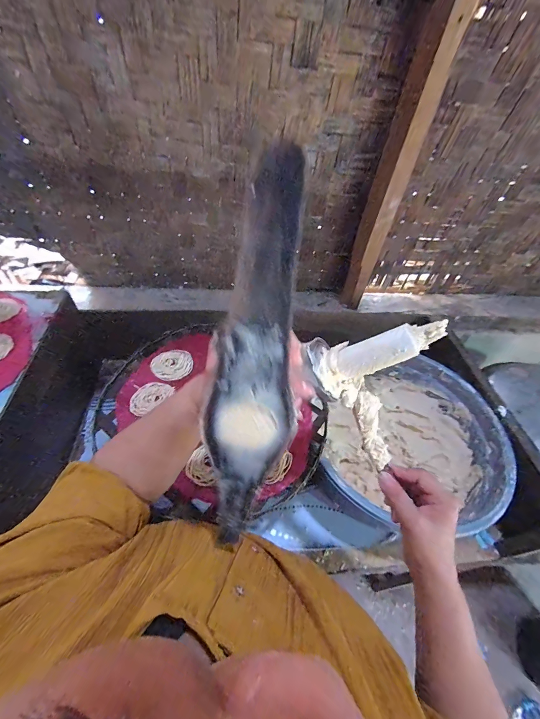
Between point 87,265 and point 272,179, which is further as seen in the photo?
point 87,265

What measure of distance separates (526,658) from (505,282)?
1296mm

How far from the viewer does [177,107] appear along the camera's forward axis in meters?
0.589

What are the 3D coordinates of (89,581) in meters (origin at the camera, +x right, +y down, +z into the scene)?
(-0.127, 0.157, 0.214)

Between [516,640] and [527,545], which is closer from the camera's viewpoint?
[527,545]

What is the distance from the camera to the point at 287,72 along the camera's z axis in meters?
0.563

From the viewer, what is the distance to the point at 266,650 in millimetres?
225

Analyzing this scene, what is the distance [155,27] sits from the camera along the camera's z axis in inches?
19.93

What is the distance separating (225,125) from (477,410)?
814 millimetres

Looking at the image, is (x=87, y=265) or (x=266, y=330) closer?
(x=266, y=330)

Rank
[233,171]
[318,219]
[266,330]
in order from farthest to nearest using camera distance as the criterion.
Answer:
[318,219] → [233,171] → [266,330]

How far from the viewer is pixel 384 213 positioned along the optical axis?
0.706m

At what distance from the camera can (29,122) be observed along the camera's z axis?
1.954 ft

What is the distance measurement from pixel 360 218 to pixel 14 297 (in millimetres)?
845

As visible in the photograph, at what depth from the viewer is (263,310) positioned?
0.164 meters

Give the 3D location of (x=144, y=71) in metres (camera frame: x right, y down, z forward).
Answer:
(-0.226, -0.519, 0.545)

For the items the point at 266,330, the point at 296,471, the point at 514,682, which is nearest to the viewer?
the point at 266,330

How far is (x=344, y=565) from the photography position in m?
0.585

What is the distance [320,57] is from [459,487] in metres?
0.858

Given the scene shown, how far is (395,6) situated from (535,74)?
13.18 inches

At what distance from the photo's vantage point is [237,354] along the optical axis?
178mm

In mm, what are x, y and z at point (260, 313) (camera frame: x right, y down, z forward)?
(-5, -25, 165)

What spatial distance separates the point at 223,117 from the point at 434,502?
2.452 ft
